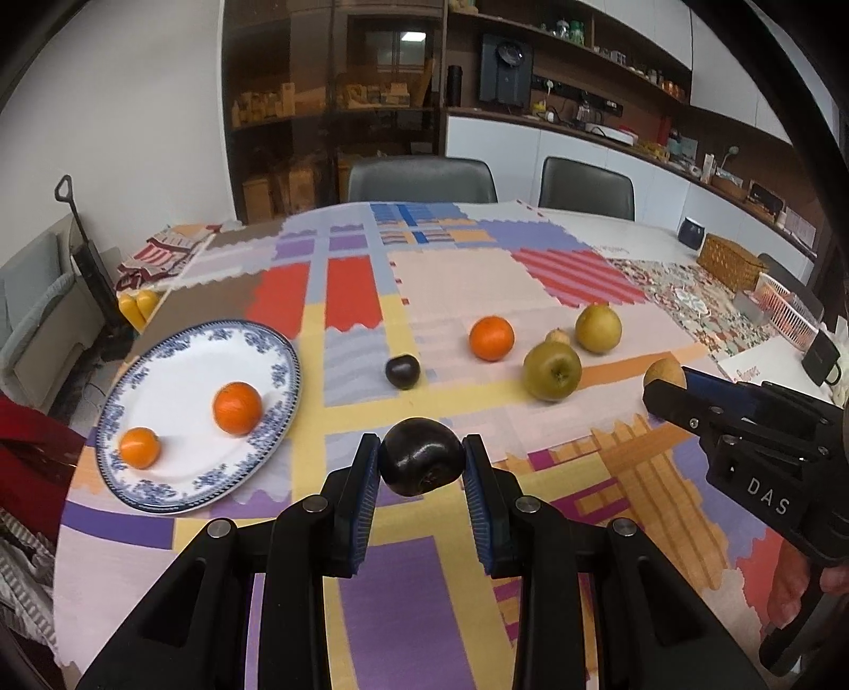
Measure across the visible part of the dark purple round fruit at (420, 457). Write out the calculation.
True size: about 2.6 cm
Edges: (405, 419), (433, 489)
Size in pixels = sqrt((433 - 405)^2 + (489 - 419)^2) = 75 px
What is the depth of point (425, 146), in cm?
123.3
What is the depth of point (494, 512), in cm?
7.4
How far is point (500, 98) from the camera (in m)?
1.143
